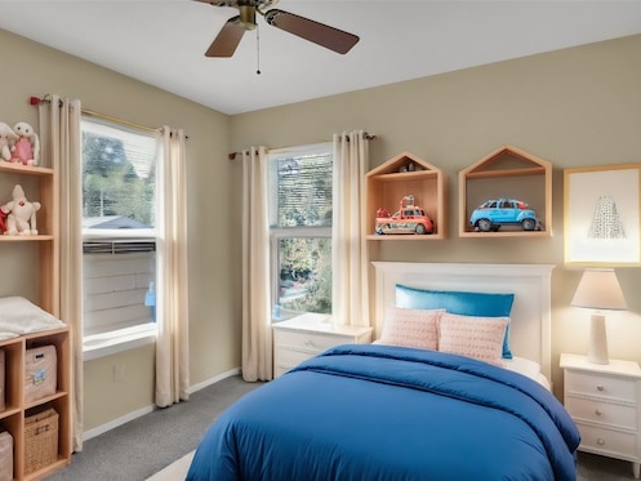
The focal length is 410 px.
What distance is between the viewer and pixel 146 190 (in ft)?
11.1

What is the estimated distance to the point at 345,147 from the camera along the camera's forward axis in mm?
3551

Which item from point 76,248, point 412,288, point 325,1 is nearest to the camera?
point 325,1

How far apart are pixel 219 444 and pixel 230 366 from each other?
2431mm

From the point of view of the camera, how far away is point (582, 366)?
254cm

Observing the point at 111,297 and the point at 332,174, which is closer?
the point at 111,297

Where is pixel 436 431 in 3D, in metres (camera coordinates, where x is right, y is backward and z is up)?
(0.46, -1.63, -0.75)

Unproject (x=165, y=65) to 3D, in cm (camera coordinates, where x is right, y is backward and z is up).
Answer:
(-114, -300, 129)

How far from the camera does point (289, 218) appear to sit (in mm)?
4046

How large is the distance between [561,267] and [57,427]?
3.45m

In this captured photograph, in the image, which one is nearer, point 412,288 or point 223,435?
point 223,435

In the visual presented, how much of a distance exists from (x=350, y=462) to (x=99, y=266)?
2426 mm

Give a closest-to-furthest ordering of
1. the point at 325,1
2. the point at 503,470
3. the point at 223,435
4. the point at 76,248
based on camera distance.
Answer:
1. the point at 503,470
2. the point at 223,435
3. the point at 325,1
4. the point at 76,248

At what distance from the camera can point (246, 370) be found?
13.2 ft

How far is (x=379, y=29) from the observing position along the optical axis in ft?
8.35

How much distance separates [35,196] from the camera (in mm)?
2616

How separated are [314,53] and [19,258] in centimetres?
235

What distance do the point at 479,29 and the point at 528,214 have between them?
4.02 feet

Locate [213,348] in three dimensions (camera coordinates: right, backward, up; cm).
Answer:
(-104, -399, -105)

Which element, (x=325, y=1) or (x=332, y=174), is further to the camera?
(x=332, y=174)

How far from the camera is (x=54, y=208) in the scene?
2.53 m

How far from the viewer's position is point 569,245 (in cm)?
282

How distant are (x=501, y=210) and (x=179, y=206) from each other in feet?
8.35
